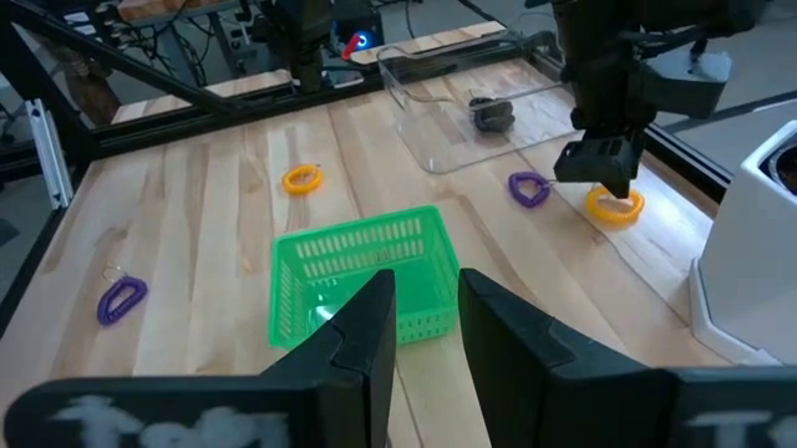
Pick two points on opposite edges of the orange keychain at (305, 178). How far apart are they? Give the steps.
Physical size ≈ 5.1 cm
Edge pixels: (284, 189), (320, 171)
Apparent size = √((320 - 284)² + (189 - 171)²) = 40 px
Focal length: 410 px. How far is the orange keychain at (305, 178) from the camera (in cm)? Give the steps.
Depth = focal length · physical size / apparent size = 410 · 5.1 / 40 = 52.3 cm
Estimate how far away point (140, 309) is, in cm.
40.0
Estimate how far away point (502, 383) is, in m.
0.077
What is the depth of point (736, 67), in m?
2.313
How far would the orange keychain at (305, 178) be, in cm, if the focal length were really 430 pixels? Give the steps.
Depth = focal length · physical size / apparent size = 430 · 5.1 / 40 = 54.8 cm
